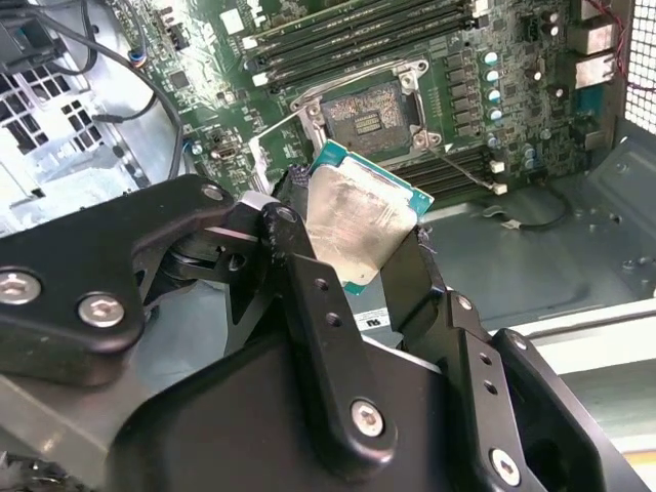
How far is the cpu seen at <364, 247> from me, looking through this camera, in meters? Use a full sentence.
The camera sees the cpu seen at <364, 247> at a depth of 0.149 m.
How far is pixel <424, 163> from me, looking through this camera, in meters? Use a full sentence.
The camera sees pixel <424, 163> at a depth of 0.323 m.
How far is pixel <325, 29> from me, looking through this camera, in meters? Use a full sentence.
The camera sees pixel <325, 29> at a depth of 0.269 m.
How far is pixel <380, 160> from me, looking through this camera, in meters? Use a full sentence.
The camera sees pixel <380, 160> at a depth of 0.322 m.
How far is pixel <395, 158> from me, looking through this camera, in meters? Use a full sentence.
The camera sees pixel <395, 158> at a depth of 0.322 m.
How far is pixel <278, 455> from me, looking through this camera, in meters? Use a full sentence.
The camera sees pixel <278, 455> at a depth of 0.058 m.
